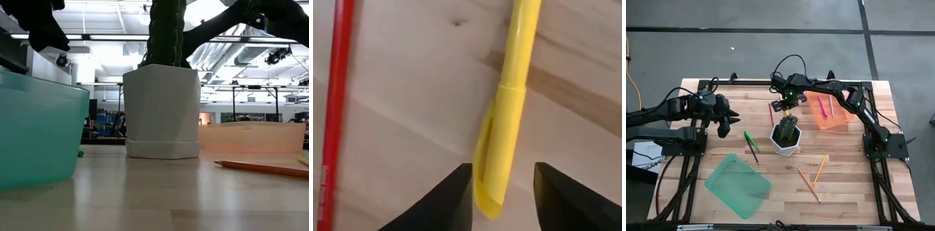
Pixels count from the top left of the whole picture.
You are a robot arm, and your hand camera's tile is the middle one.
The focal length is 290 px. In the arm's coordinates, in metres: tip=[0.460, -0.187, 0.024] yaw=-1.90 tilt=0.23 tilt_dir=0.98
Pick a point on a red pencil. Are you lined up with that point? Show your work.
Red pencil: pixel (334, 98)
Spot straight below the gripper: (511, 155)
Gap right in the image ≈ -0.085 m
Gap up in the image ≈ 0.022 m
Image right, in the arm's axes = (cos(yaw), sin(yaw)) = (cos(-1.90), sin(-1.90)) = (-0.323, -0.946)
Image up, in the arm's axes = (-sin(yaw), cos(yaw)) = (0.946, -0.323)
Move = gap right · image right + gap up · image up = -0.085 · (-0.323, -0.946) + 0.022 · (0.946, -0.323) = (0.048, 0.073) m
Goal = tip + move = (0.460, -0.187) + (0.048, 0.073) = (0.508, -0.114) m
Length of the move = √(0.048² + 0.073²) = 0.087 m
Lined up (within 0.02 m)? 0.087 ≥ 0.02, so no
